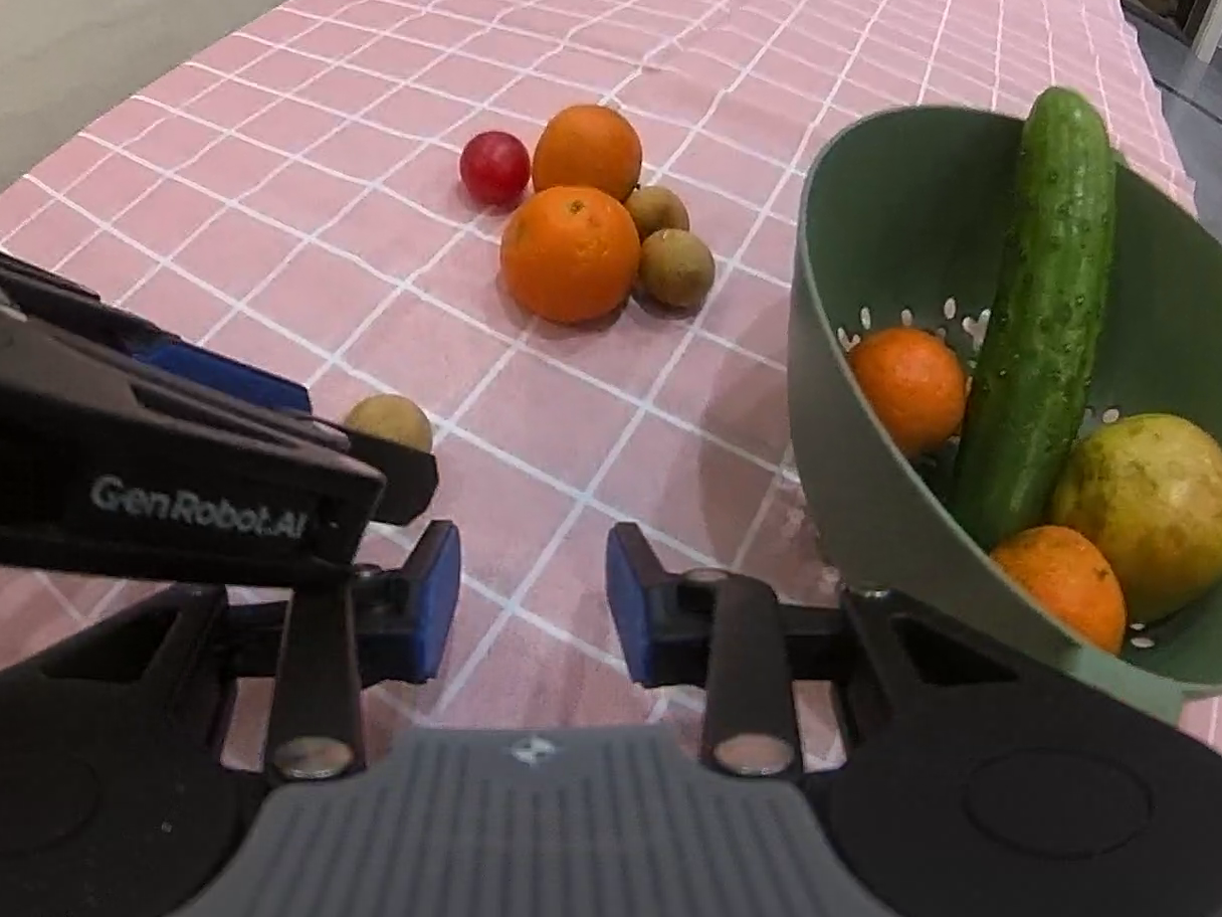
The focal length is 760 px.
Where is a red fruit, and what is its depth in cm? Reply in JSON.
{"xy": [493, 166], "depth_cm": 27.8}
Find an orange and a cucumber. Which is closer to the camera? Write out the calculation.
Orange: at (572, 247), depth: about 22.9 cm
Cucumber: at (1035, 366), depth: about 17.6 cm
Compare the depths: 17.6 < 22.9
Closer: cucumber
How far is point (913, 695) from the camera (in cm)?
6.2
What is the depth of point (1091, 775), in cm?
4.4
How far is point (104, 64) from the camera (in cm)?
39.0
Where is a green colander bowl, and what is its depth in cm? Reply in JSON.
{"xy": [906, 202], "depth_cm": 22.2}
